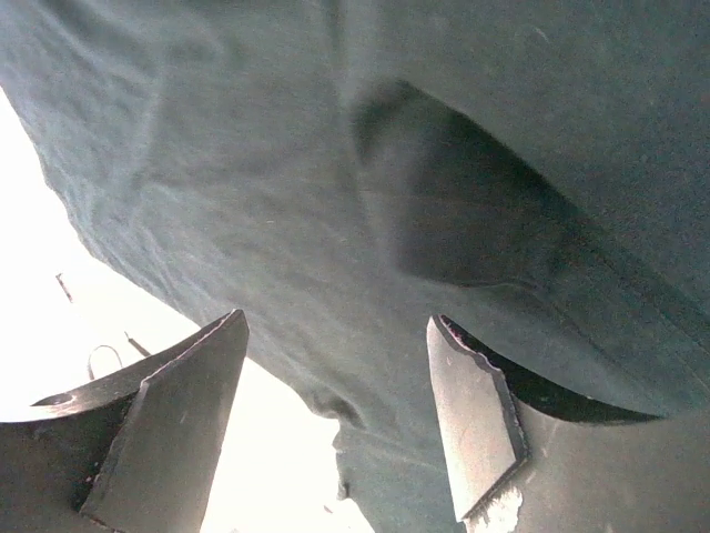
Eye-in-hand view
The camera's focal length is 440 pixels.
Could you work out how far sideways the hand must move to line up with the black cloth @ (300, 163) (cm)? left: 1.8 centimetres
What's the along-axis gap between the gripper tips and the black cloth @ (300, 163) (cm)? around 7.1 centimetres
